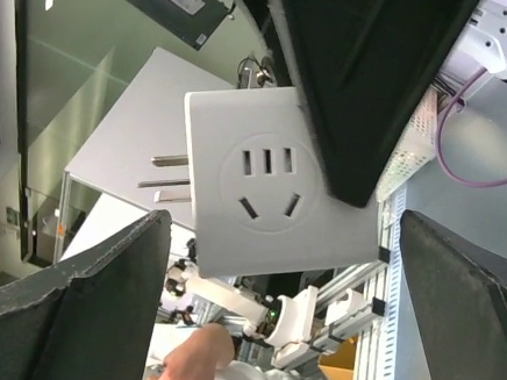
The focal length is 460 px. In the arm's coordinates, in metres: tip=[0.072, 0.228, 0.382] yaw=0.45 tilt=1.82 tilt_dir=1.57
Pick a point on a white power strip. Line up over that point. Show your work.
White power strip: at (268, 219)
Where the gripper would land: (284, 216)
Error right in the image ≈ 0.001 m
Error up in the image ≈ -0.008 m
Image right, in the arm's axes = (cos(yaw), sin(yaw)) = (cos(0.45), sin(0.45)) = (0.900, 0.435)
Image up, in the arm's axes = (-sin(yaw), cos(yaw)) = (-0.435, 0.900)
Move = error right * image right + error up * image up = 0.001 * (0.900, 0.435) + (-0.008) * (-0.435, 0.900) = (0.004, -0.007) m
Goal = tip + move = (0.072, 0.228) + (0.004, -0.007) = (0.076, 0.221) m
Distance to move = sqrt(0.004^2 + (-0.007)^2) = 0.008 m
Already lined up (within 0.02 m)? 0.008 < 0.02, so yes
